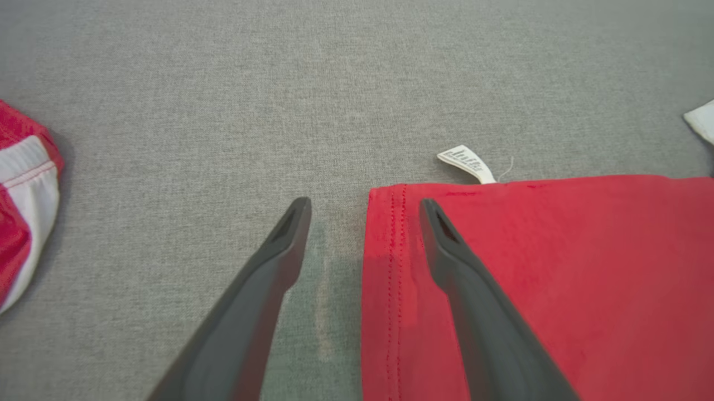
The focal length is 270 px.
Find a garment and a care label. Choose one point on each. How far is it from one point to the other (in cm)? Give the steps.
Garment: pixel (591, 245), depth ≈ 15.2 cm
Care label: pixel (457, 156), depth ≈ 15.9 cm
Offset in the image plane ≈ 9.1 cm
Depth offset = 15.9 − 15.2 = 0.7 cm
Straight-line distance = √(offset in the image plane² + depth offset²) = √(9.1² + 0.7²) = 9.1 cm
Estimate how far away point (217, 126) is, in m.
0.16
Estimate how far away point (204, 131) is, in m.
0.16
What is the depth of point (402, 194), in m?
0.15
